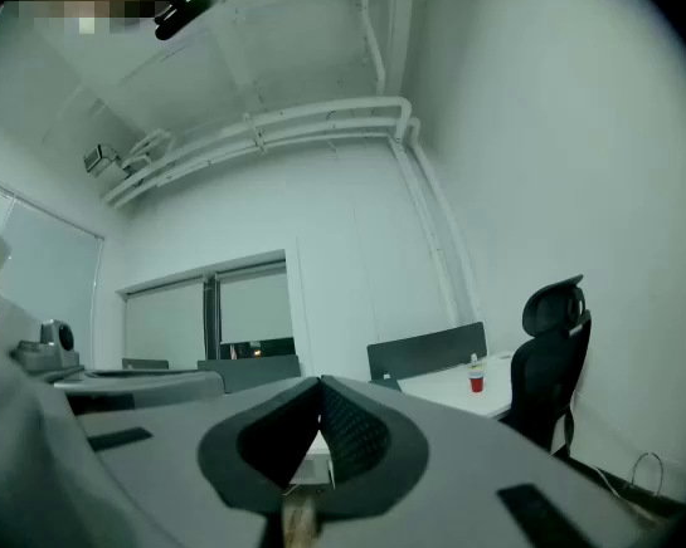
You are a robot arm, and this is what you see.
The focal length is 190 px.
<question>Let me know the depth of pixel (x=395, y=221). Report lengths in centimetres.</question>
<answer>148.7 centimetres</answer>
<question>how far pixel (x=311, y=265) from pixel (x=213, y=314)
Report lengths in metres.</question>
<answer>0.999 metres</answer>
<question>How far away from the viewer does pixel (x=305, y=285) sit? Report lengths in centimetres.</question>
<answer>134.1 centimetres</answer>
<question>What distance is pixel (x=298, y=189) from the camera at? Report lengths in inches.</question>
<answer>62.2 inches</answer>
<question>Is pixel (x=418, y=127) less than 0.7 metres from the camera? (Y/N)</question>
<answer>N</answer>
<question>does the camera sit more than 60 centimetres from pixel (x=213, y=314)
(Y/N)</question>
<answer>Y</answer>
